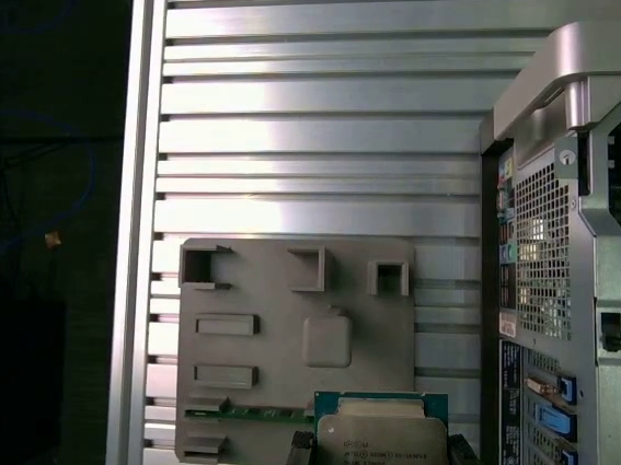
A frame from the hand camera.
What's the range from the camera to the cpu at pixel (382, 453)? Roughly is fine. The photo places the cpu at pixel (382, 453) at a depth of 124mm.
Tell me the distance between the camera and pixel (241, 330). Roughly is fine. The estimated depth of pixel (241, 330) from the camera is 391mm.
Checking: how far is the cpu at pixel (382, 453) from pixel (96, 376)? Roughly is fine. The segment joining the cpu at pixel (382, 453) and pixel (96, 376) has a length of 1377mm.
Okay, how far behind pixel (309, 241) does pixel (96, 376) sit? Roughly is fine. Along the viewing axis, pixel (96, 376) lies beyond pixel (309, 241) by 868mm.
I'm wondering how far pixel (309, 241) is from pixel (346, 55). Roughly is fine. Pixel (309, 241) lies at a distance from pixel (346, 55) of about 185mm.
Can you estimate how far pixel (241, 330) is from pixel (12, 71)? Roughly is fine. Pixel (12, 71) and pixel (241, 330) sit about 1489mm from each other.
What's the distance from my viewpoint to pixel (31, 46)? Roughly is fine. Pixel (31, 46) lies at roughly 1416mm from the camera.
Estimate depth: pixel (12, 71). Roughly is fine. Along the camera's viewing axis, pixel (12, 71) is 1414mm out.
